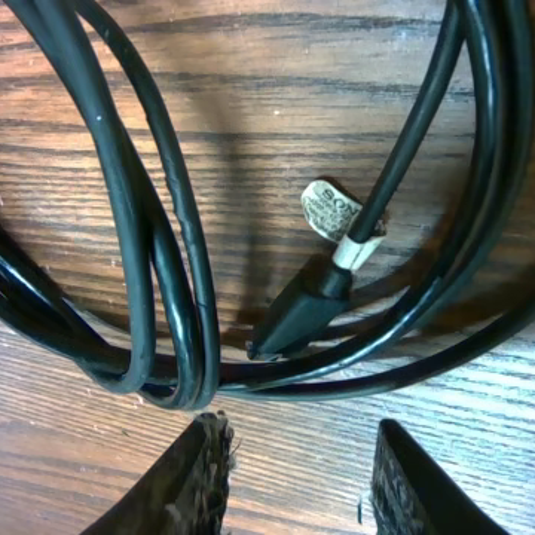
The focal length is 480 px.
Q1. Checking: how far is the black plug near [309, 302] from my camera right now? Give it in cm. Roughly is fine. Number only.
A1. 10

Q2. With the gripper opened to 2.4 centimetres, will the black plug near [309, 302] fit between the fingers? (yes/no)
A2. Yes.

